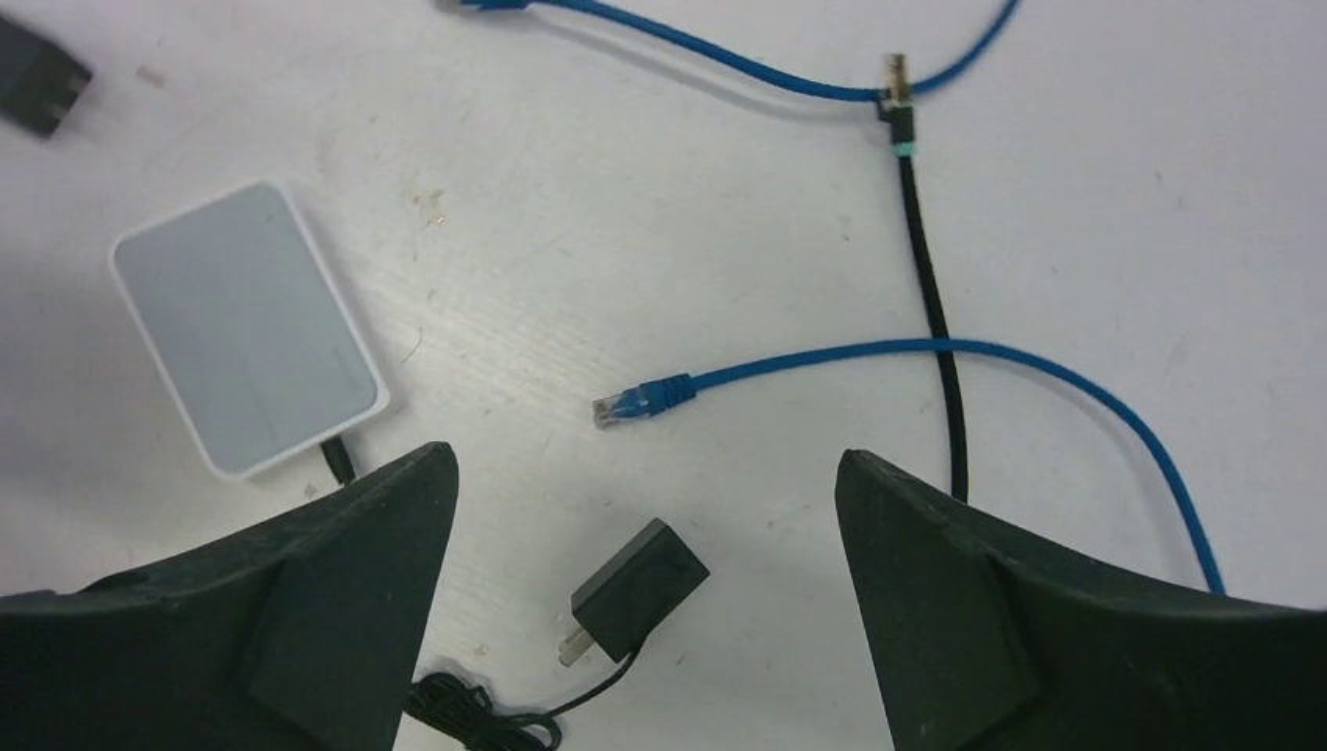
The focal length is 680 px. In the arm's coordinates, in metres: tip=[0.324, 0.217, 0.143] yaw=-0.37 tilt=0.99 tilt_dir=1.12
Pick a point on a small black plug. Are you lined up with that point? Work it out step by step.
Small black plug: pixel (623, 601)
Where the gripper would land if lowered vertically: (608, 454)
Error right in the picture ≈ 0.005 m
Error up in the picture ≈ -0.054 m
Picture right, in the arm's axes = (cos(yaw), sin(yaw)) = (cos(-0.37), sin(-0.37)) = (0.932, -0.362)
Picture up, in the arm's axes = (-sin(yaw), cos(yaw)) = (0.362, 0.932)
Move = error right × picture right + error up × picture up = 0.005 × (0.932, -0.362) + (-0.054) × (0.362, 0.932) = (-0.015, -0.052) m
New position = tip + move = (0.324, 0.217) + (-0.015, -0.052) = (0.309, 0.165) m
Distance to move = √((-0.015)² + (-0.052)²) = 0.054 m
Lined up (within 0.02 m)? 0.054 ≥ 0.02, so no
